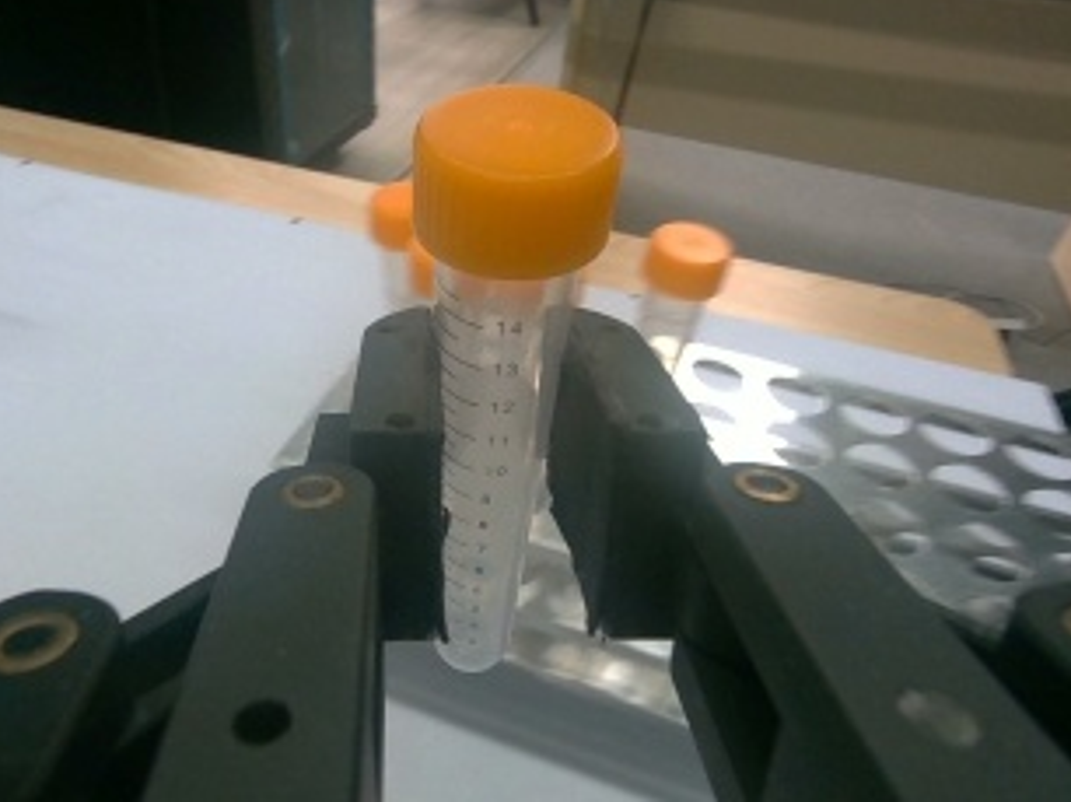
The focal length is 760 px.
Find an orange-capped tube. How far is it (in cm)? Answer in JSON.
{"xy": [691, 250], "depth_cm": 19.0}
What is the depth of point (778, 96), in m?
1.363
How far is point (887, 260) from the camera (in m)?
1.830
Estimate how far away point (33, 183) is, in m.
0.475
